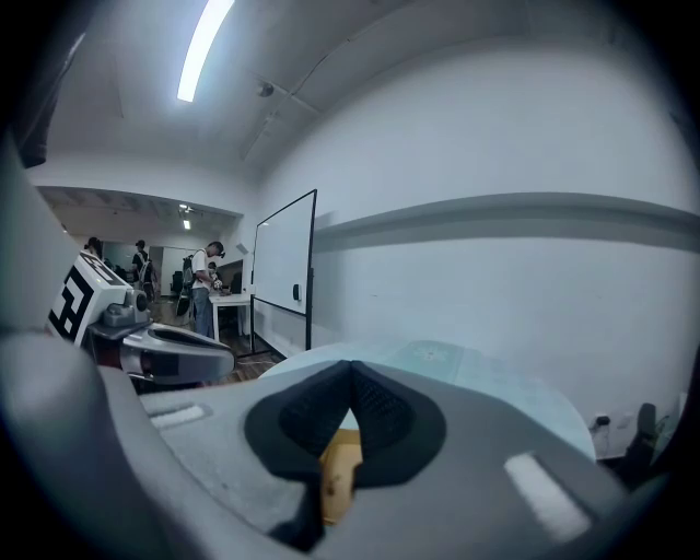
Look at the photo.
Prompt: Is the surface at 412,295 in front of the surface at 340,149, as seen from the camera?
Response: yes

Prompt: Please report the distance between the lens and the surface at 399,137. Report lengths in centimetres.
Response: The depth is 86.6cm.

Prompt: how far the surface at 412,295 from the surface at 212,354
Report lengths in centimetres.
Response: About 97.3cm.

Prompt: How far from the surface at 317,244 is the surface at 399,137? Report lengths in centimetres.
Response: roughly 112.4cm

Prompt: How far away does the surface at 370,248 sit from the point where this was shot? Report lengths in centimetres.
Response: Depth: 116.9cm.

